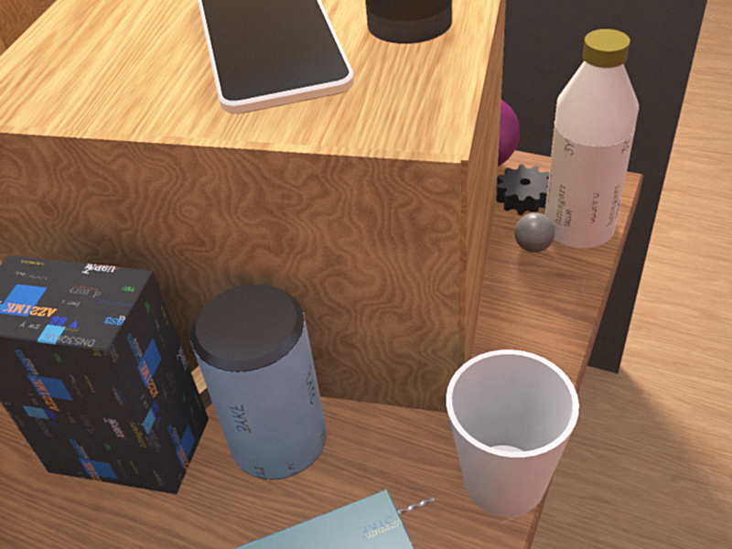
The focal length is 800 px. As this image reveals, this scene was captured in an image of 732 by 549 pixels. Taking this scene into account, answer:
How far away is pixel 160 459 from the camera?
0.49m

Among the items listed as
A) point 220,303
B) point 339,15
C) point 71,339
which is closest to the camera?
point 71,339

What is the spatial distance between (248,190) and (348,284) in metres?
0.08

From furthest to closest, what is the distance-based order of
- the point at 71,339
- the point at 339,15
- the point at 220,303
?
the point at 339,15 → the point at 220,303 → the point at 71,339

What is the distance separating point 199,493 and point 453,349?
0.623ft

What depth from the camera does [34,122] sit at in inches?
17.73

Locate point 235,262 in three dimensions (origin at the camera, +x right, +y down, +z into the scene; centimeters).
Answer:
(-7.9, -0.7, 48.1)

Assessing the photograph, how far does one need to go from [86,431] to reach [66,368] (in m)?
0.07

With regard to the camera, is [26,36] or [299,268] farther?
[26,36]

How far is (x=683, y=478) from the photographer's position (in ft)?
4.15

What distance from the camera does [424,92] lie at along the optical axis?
0.44 meters

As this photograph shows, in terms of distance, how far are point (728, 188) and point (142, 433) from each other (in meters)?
1.60

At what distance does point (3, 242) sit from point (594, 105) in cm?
41.0

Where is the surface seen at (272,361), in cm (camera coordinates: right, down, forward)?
(-5.2, 4.8, 43.7)

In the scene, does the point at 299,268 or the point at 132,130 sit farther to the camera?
the point at 299,268

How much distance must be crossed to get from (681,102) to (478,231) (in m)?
0.63

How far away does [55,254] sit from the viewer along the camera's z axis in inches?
20.19

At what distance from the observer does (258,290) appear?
47.2 cm

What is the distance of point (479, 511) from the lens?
0.49m

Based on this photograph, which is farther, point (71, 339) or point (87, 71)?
point (87, 71)

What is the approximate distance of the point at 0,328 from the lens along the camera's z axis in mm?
429

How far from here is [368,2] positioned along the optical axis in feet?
1.56

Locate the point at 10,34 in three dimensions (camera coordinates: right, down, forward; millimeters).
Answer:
(-294, -199, 659)
